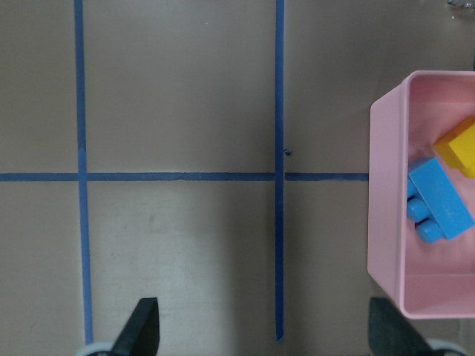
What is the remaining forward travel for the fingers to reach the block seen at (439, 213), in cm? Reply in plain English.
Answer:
The approach-axis offset between the TCP and the block seen at (439, 213) is 26.4cm.
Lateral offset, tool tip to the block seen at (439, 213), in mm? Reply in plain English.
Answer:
Lining my fingers up with the block seen at (439, 213) takes a sideways move of 232mm right.
